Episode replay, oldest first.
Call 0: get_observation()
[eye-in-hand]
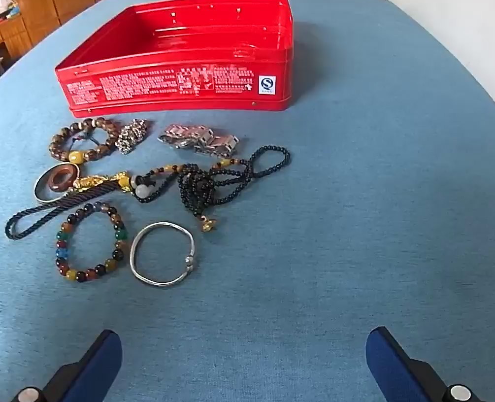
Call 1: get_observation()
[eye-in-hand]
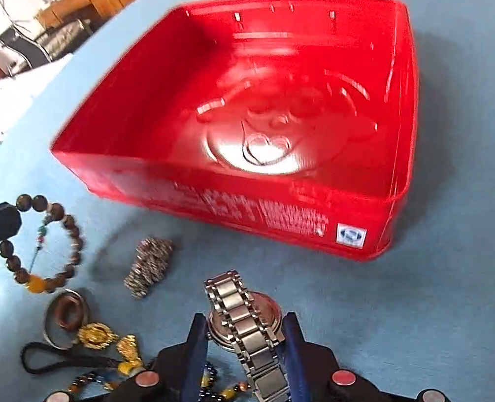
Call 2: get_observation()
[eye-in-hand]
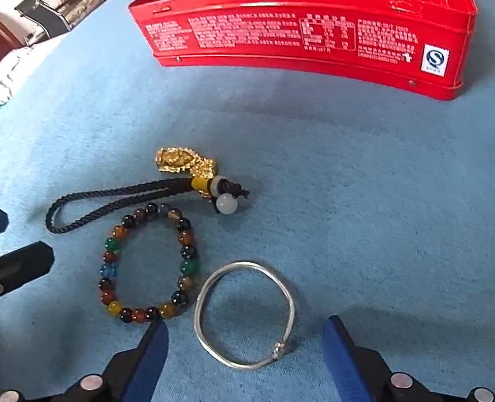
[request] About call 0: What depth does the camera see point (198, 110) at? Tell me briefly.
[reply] Close to 29.3 cm.
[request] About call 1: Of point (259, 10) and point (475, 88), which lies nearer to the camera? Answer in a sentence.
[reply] That's point (475, 88).
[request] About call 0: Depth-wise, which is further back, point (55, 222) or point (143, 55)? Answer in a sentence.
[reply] Point (143, 55) is the more distant one.
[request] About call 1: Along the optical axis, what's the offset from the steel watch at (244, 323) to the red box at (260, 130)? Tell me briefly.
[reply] About 14.9 cm further away.
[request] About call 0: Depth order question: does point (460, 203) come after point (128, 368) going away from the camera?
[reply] Yes
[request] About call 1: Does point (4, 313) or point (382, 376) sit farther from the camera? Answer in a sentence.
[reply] Point (4, 313) sits farther back.
